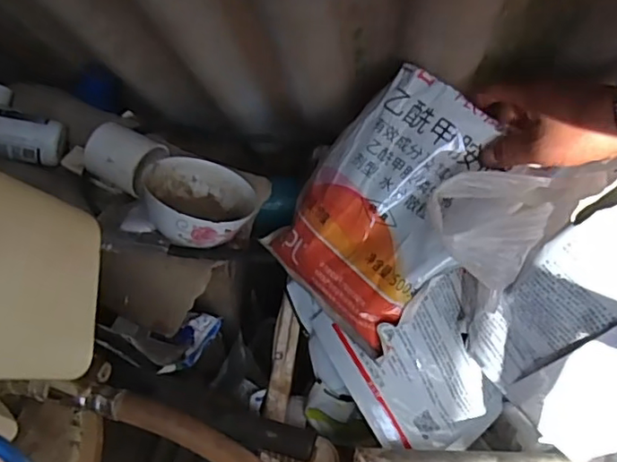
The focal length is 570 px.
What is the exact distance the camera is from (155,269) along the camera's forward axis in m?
0.62

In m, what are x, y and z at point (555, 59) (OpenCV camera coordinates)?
(0.209, -0.146, 0.490)

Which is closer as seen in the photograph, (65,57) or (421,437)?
(421,437)

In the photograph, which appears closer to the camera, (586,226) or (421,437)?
(586,226)

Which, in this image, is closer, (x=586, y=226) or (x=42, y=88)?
(x=586, y=226)

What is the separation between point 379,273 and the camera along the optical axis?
1.609 feet

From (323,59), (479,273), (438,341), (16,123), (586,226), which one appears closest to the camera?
(586,226)

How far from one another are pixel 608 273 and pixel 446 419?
0.23 m

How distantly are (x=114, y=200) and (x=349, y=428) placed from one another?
0.39 meters

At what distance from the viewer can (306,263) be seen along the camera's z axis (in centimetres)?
53.9

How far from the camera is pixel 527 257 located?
0.40 meters

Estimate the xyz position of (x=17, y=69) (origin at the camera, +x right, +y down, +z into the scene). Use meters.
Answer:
(-0.406, -0.226, 0.789)

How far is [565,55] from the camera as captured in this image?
18.62 inches

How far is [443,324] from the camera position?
54.9 cm

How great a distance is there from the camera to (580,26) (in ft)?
1.41

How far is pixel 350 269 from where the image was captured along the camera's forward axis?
50.8 cm

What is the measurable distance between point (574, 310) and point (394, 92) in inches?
9.74

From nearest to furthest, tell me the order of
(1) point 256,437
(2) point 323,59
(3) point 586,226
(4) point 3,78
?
(3) point 586,226
(1) point 256,437
(2) point 323,59
(4) point 3,78

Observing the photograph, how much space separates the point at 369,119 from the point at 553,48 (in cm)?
16.5

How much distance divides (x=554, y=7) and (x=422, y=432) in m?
0.37

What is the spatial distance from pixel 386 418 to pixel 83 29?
0.51m

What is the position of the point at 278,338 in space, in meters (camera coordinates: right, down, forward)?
(-0.031, 0.109, 0.583)

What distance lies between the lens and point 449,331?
0.55 metres
